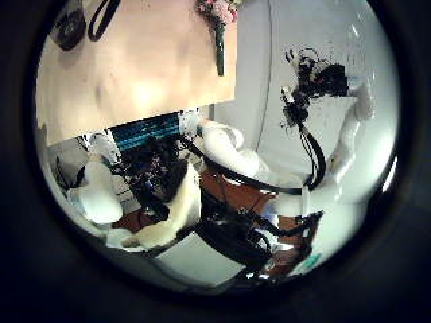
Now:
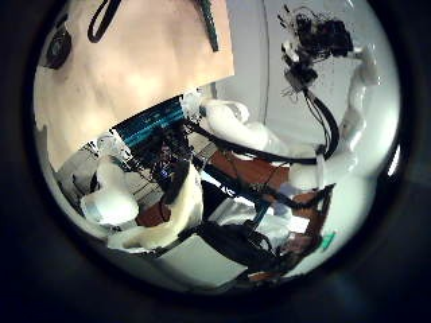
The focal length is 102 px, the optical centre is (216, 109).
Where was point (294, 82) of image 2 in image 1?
[288, 119]
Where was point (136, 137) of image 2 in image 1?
[129, 143]
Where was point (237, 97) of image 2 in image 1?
[233, 122]
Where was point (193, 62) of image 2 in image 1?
[197, 83]
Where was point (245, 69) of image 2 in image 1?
[245, 95]
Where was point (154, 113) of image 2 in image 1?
[151, 123]
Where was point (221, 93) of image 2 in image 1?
[218, 115]
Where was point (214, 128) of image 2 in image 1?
[208, 149]
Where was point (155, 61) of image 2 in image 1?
[163, 75]
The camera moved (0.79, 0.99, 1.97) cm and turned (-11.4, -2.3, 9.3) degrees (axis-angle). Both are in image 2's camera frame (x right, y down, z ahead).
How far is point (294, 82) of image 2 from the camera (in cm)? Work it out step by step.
Same point in image 1: (288, 119)
Lens distortion: too large to triangulate
Depth ≈ 22.7 cm
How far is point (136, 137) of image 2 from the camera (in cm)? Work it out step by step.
Same point in image 1: (129, 143)
Lens distortion: too large to triangulate
Depth ≈ 36.6 cm
